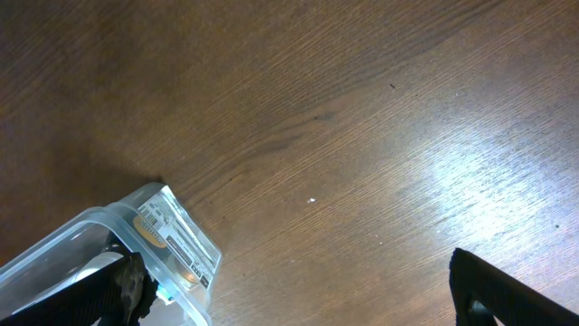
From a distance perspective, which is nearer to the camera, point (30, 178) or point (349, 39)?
point (349, 39)

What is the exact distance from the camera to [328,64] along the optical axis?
0.260 metres

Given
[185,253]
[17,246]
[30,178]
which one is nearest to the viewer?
[185,253]

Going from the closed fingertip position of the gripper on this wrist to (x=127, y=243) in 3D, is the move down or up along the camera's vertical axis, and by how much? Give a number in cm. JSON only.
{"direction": "down", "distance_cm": 2.2}

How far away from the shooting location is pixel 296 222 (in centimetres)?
30.3

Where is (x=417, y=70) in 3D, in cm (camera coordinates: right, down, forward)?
(11.6, -8.1, 25.9)

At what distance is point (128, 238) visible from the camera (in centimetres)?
20.7

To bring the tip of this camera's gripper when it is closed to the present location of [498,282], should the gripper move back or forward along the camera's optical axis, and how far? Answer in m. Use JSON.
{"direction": "back", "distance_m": 0.024}

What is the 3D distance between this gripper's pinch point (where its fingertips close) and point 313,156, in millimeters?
195

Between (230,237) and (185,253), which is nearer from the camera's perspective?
(185,253)

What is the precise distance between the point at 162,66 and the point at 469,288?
27.5cm

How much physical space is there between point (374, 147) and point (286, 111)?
91 millimetres

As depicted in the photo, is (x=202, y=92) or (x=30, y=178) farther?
(x=30, y=178)

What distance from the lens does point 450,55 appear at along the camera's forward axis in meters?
0.255

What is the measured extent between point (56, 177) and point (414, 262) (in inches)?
15.11

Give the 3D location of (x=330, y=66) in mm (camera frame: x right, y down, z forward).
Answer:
(39, -85, 261)

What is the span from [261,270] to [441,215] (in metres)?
0.197

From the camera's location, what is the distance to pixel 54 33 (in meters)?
0.261

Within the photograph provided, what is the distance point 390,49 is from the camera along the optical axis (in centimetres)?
25.5

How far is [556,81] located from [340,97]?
0.191 m

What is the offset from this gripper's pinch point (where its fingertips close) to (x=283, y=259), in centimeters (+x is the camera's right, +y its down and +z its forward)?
(-0.3, 7.0, 22.1)

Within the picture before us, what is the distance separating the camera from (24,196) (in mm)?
305

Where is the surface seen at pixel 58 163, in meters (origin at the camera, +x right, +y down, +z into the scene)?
(-0.231, 0.002, 0.294)

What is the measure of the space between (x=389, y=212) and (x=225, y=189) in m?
0.167

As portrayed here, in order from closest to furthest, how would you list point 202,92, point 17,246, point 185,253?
1. point 185,253
2. point 202,92
3. point 17,246

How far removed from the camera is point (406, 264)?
0.312 metres

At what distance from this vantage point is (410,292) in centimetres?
32.2
